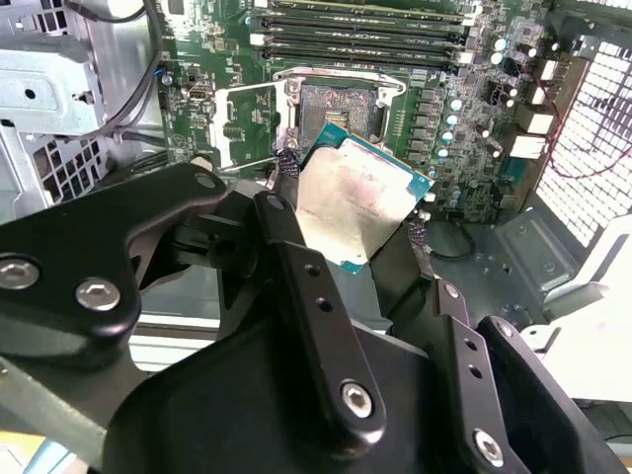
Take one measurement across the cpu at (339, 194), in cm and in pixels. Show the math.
Actual size ~ 4.2 cm
Endpoints: (301, 170), (395, 230)
Apparent size = sqrt((395 - 301)**2 + (230 - 170)**2) = 112 px
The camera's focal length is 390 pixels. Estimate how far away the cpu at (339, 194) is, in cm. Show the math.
Depth = focal length * actual size / apparent size = 390 * 4.2 / 112 = 14.6 cm
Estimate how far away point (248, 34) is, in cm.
28.3
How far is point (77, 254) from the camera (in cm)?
6.9
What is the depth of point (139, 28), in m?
0.295
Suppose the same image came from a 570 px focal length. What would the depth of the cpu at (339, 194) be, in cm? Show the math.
Depth = focal length * actual size / apparent size = 570 * 4.2 / 112 = 21.4 cm
